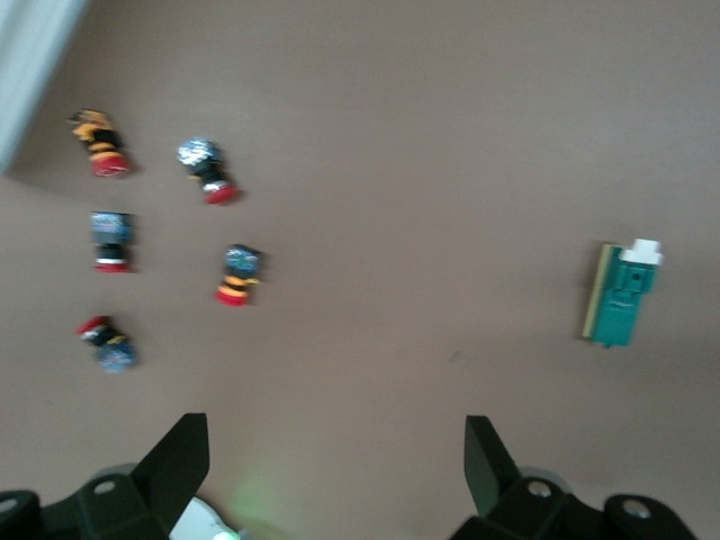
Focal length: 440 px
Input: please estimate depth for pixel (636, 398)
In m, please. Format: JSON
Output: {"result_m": 0.576}
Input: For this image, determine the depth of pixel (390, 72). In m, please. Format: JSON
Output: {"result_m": 0.521}
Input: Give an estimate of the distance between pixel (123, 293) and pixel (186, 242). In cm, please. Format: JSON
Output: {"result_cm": 11.9}
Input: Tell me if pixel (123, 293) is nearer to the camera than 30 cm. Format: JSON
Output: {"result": false}
